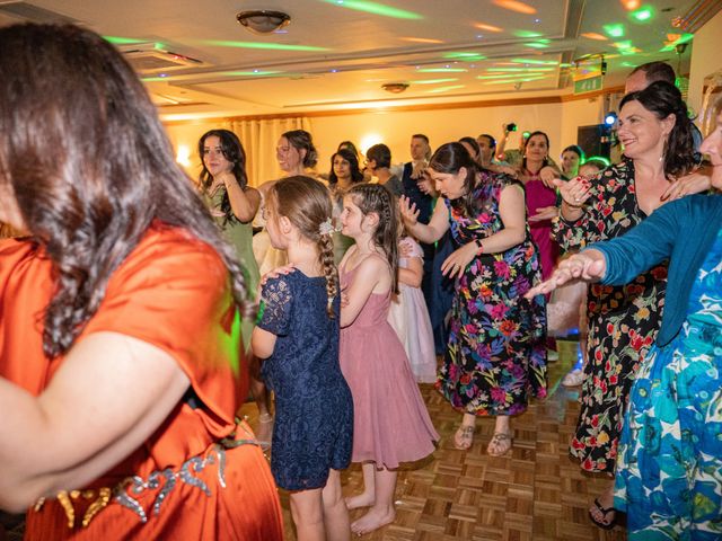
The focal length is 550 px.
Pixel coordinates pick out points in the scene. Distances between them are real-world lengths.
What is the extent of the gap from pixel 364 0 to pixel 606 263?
3914 millimetres

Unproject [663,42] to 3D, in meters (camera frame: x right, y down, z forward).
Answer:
(3.34, -2.52, 6.03)

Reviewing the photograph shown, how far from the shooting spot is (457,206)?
2871 millimetres

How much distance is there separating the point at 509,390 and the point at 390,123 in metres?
8.54

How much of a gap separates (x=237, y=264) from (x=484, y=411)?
2.44 metres

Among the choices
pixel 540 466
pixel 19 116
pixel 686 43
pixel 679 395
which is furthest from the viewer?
pixel 686 43

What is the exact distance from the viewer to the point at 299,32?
5.53 m

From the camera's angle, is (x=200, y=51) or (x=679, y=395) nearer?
(x=679, y=395)

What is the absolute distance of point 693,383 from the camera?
1316 millimetres

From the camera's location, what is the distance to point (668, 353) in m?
1.39

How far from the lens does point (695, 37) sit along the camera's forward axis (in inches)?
202

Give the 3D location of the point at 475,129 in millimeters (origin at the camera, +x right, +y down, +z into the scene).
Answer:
(2150, -2659, 10258)

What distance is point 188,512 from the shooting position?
2.80ft

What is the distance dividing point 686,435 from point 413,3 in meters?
4.26

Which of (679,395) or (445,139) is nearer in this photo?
(679,395)

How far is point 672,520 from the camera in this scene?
138 centimetres

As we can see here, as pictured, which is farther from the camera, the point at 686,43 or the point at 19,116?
the point at 686,43

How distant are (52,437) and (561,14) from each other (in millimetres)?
5452

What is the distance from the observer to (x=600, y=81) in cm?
639

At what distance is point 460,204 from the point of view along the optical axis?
284 centimetres

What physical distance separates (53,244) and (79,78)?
0.66 ft

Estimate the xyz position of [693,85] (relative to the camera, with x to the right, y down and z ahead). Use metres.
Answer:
(3.11, -1.74, 5.11)

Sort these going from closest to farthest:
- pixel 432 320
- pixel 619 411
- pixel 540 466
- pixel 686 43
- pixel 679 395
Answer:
pixel 679 395, pixel 619 411, pixel 540 466, pixel 432 320, pixel 686 43
